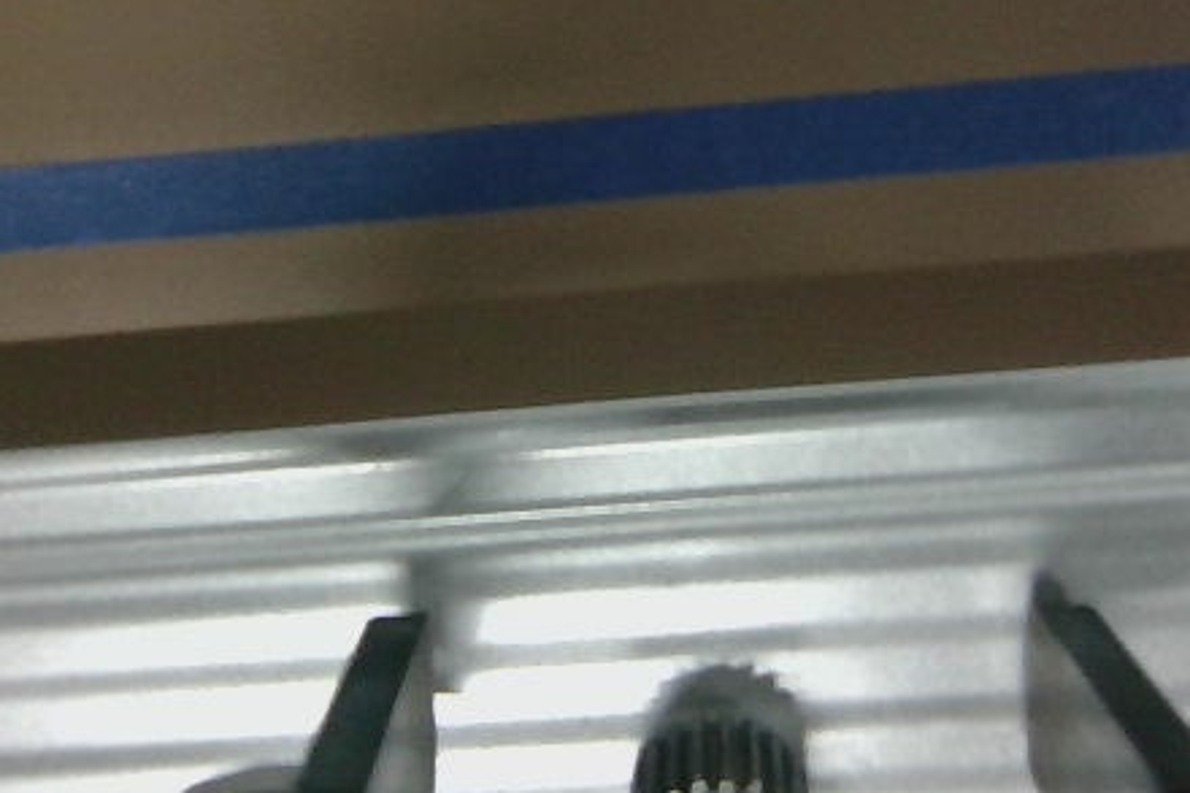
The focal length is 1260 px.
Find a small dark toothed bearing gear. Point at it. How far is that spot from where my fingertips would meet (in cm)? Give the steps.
Where the fingertips would meet: pixel (725, 664), depth ≈ 16.0 cm
Small dark toothed bearing gear: pixel (720, 778), depth ≈ 14.4 cm
Ahead = object depth - fingertip depth = 14.4 - 16.0 = -1.6 cm
Right of the fingertips ≈ -0.2 cm
Down from the fingertips ≈ 0.7 cm
Straight-line distance = √(ahead² + right² + down²) = √((-1.6)² + (-0.2)² + 0.7²) = 1.8 cm
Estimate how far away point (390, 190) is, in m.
0.149
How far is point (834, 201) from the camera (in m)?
0.146
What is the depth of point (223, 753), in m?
0.159
